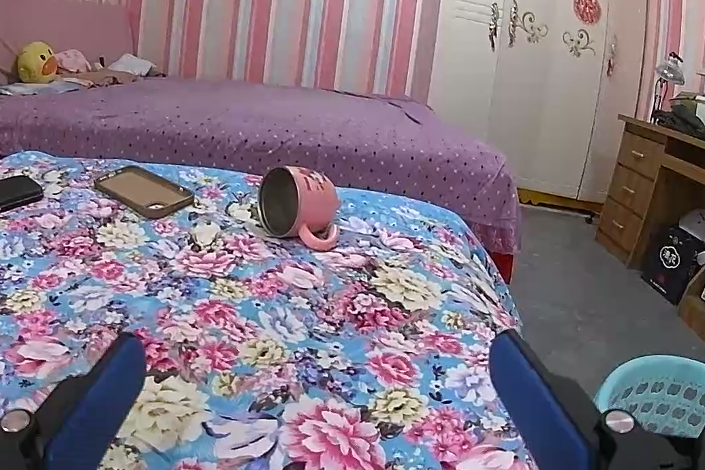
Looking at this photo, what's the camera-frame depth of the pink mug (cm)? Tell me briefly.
42.9 cm.

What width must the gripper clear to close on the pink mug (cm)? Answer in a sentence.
It measures about 9.0 cm.

